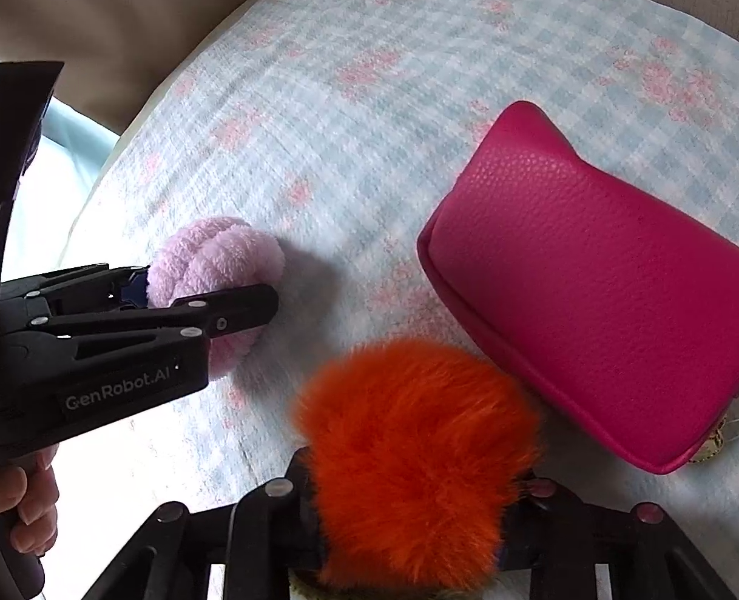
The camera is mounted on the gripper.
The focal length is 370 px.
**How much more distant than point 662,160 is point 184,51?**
Approximately 351mm

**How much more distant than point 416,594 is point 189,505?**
Approximately 122mm

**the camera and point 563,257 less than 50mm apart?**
No

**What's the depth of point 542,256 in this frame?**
Approximately 82mm

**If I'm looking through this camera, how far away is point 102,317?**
Approximately 95mm

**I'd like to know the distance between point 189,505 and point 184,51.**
Approximately 633mm

